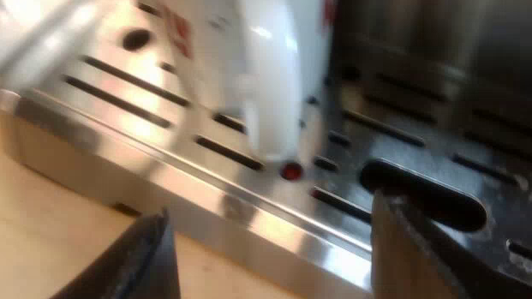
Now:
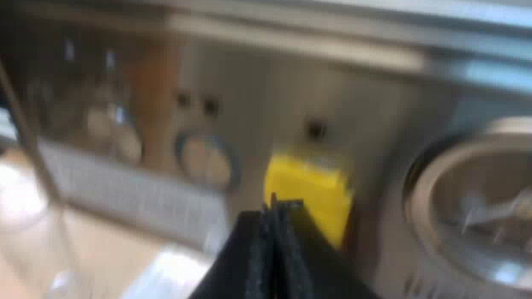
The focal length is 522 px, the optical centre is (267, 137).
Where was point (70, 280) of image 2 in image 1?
out of view
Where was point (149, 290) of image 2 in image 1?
out of view
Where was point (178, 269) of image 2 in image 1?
out of view
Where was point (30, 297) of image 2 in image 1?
out of view
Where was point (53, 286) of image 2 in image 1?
out of view
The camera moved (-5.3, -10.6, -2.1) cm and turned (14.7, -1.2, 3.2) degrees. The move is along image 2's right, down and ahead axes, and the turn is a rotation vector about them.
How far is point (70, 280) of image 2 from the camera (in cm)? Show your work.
Same point in image 1: out of view, so can't triangulate
Estimated depth ≈ 40.8 cm
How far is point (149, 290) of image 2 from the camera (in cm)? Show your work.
Same point in image 1: out of view, so can't triangulate
Estimated depth ≈ 37.1 cm
